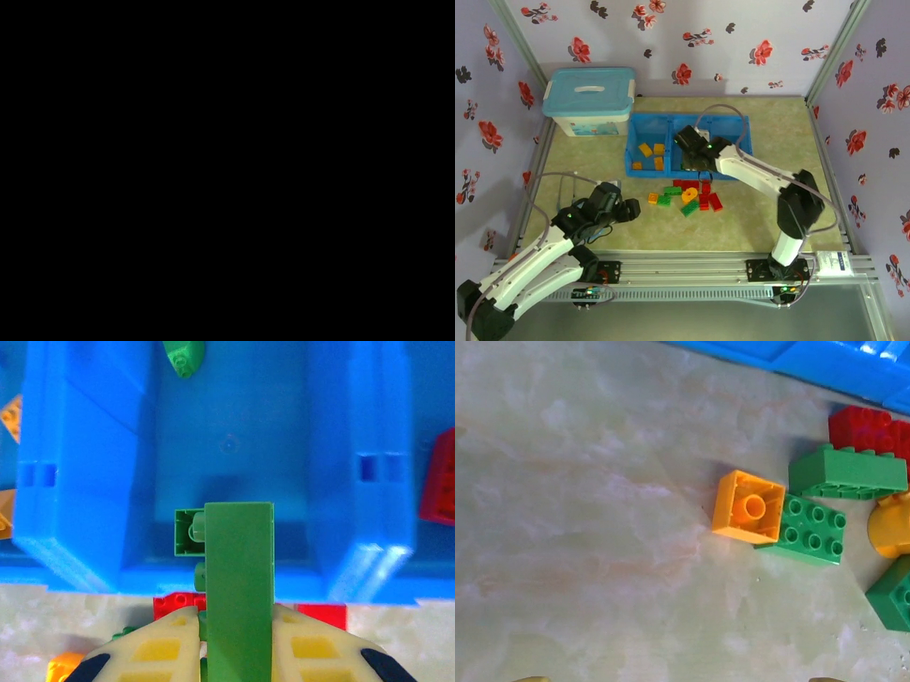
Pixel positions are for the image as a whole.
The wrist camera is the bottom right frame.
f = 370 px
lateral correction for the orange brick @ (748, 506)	3.7cm to the right
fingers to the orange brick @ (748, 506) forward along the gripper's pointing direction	12.3cm
